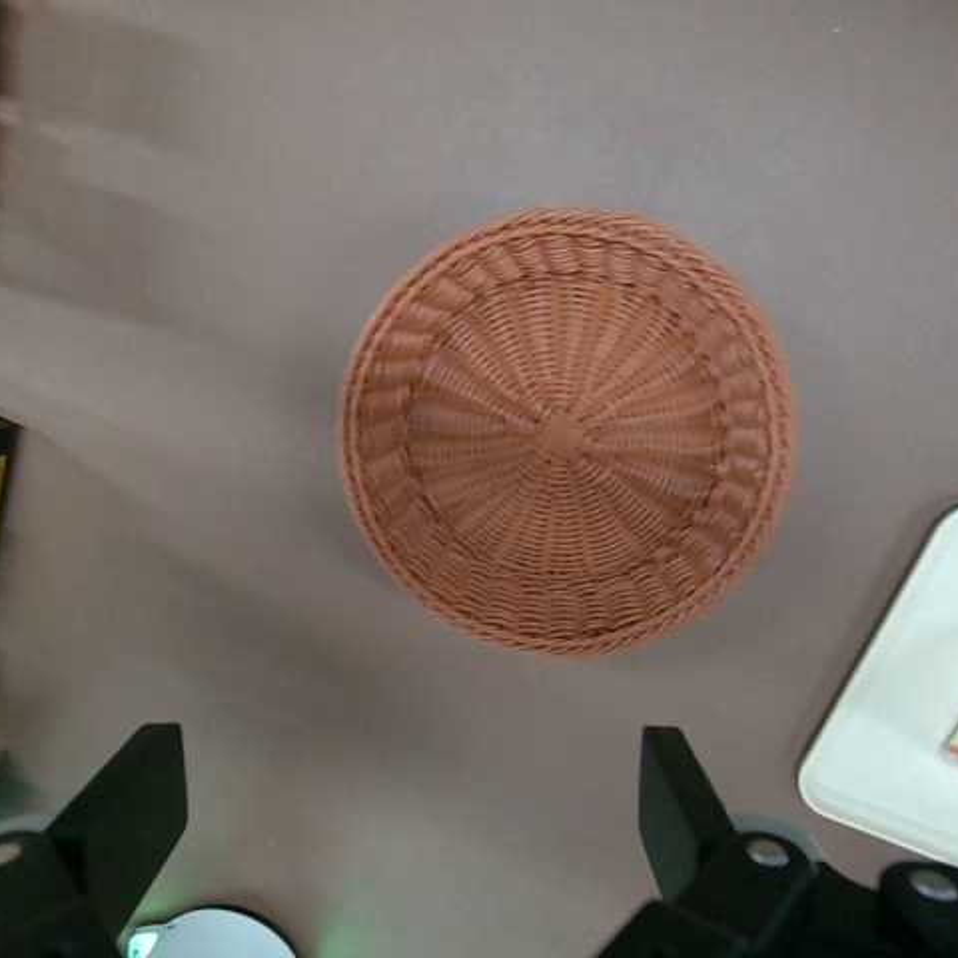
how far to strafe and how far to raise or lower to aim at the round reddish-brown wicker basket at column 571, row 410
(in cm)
8.0 centimetres right / 4.5 centimetres up

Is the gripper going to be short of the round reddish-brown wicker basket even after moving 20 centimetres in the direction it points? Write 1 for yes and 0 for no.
1

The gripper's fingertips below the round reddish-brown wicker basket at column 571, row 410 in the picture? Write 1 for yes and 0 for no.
1

